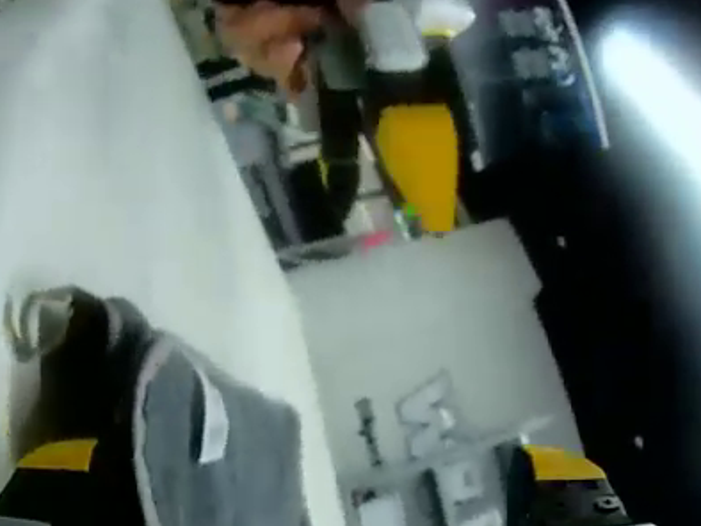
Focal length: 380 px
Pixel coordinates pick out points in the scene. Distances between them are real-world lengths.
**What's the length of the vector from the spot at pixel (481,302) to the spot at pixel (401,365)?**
0.81m.

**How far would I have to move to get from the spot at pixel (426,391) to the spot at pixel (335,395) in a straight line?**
0.68m.

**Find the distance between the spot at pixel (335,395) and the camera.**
2.67m.

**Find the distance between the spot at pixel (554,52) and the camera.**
0.61m.

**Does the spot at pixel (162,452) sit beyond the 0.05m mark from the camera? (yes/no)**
Yes.

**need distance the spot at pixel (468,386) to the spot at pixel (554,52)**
2.51m.

